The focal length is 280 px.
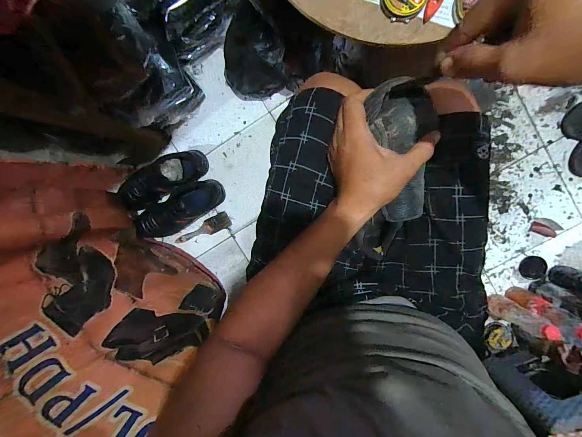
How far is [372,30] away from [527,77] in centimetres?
36.8

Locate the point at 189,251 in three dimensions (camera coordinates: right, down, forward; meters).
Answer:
(-0.326, 0.105, 0.891)

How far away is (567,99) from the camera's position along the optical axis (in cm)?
75.1

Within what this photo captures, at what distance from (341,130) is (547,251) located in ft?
2.87

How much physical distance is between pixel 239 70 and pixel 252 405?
73.0 cm

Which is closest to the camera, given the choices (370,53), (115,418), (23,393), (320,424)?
(320,424)

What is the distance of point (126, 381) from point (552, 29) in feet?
2.13

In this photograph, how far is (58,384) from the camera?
0.42 meters

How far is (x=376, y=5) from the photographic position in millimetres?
448

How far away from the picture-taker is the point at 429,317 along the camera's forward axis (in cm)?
35.1

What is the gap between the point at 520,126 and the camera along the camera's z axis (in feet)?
2.54

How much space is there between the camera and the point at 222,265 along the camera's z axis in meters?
0.90

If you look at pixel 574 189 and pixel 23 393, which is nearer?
pixel 23 393

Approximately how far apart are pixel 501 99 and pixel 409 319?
0.77 m

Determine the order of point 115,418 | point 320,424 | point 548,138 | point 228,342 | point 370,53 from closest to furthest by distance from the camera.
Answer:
point 320,424 < point 228,342 < point 115,418 < point 370,53 < point 548,138

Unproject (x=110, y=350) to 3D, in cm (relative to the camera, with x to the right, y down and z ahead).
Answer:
(-33.0, 24.2, 50.6)

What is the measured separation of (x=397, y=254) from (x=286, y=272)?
0.19 m

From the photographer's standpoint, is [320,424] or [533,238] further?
[533,238]

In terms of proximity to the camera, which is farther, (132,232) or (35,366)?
(132,232)

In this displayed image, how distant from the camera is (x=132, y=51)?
0.54 metres

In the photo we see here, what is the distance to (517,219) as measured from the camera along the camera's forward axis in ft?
2.66

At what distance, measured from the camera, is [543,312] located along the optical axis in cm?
72.2

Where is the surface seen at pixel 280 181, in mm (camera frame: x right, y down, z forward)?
(-14, -50, 374)
